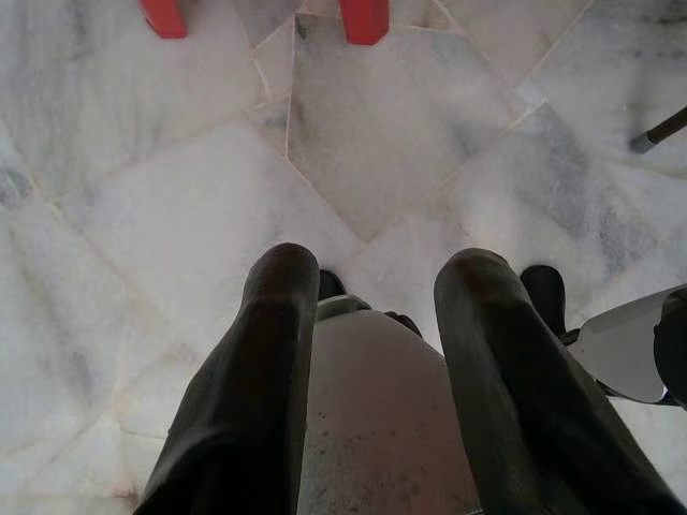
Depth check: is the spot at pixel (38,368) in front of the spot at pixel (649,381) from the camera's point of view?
nope
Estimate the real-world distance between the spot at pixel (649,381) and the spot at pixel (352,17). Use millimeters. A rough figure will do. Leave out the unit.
523
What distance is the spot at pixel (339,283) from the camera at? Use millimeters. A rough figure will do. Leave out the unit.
636
